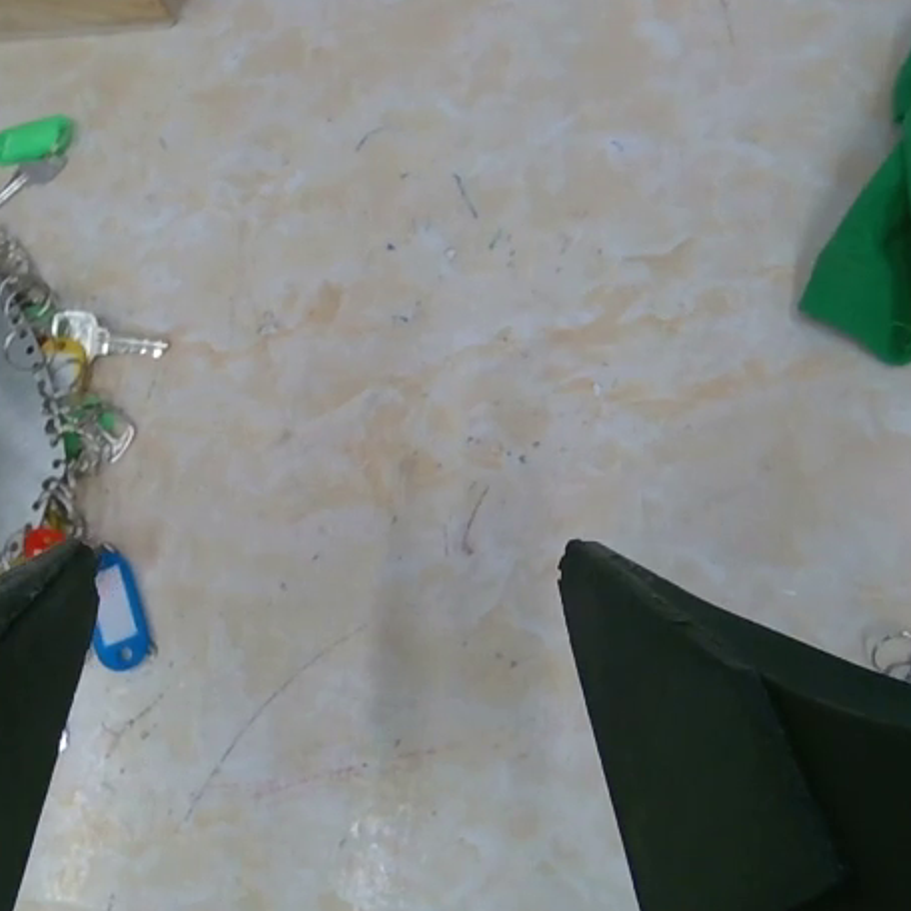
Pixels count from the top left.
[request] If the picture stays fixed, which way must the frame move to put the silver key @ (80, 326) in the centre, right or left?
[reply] Left
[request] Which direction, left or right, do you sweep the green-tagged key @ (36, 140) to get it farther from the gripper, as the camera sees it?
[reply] Left
